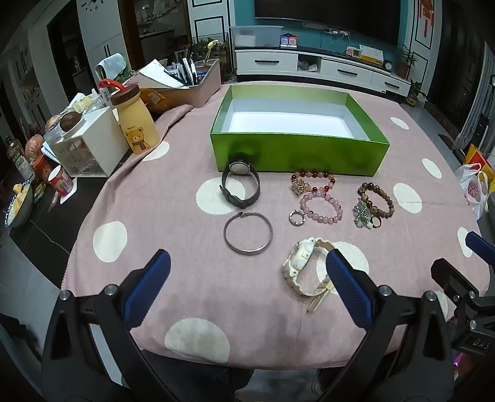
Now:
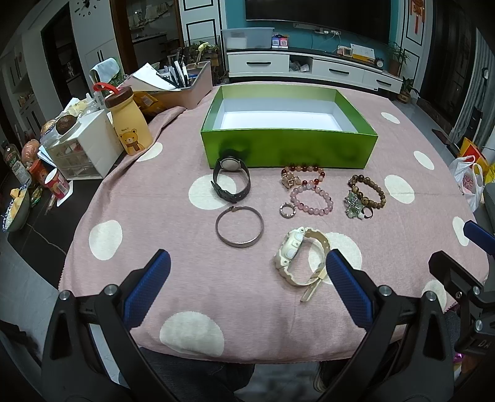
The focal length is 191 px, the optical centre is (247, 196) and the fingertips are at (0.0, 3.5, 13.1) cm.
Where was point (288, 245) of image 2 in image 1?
[298, 256]
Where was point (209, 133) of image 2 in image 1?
[219, 136]
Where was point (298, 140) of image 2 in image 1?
[308, 145]
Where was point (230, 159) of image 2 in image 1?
[239, 163]
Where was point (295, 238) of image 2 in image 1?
[306, 249]
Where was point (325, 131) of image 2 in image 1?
[337, 137]
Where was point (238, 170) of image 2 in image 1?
[248, 174]
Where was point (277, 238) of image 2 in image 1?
[285, 247]
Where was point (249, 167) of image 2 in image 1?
[259, 171]
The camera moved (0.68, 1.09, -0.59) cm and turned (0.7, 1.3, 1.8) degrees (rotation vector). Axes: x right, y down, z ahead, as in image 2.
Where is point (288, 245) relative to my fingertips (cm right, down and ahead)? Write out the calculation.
Match in image 1: (298, 256)
Lens distortion: too large to triangulate
Depth by eye ≈ 17.8 cm
Right of the camera ≈ 4.0 cm
Down from the camera ≈ 4.8 cm
Offset = (right, down, depth) - fingertips = (4.0, 4.8, 17.8) - (0.0, 3.5, 13.1) = (4.0, 1.3, 4.7) cm
Between the fingers? no
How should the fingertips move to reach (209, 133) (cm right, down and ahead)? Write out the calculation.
Match in image 1: (219, 136)
Lens distortion: small
Without the rotation = (219, 136) rotated by (-0.7, -1.3, -1.8) degrees = (213, 139)
Parallax in y = 139 - 133 = 6 px, too small to triangulate
Depth by eye ≈ 25.2 cm
Right of the camera ≈ -5.3 cm
Down from the camera ≈ -8.7 cm
Offset = (right, down, depth) - fingertips = (-5.3, -8.7, 25.2) - (0.0, 3.5, 13.1) = (-5.3, -12.2, 12.1) cm
Between the fingers? no
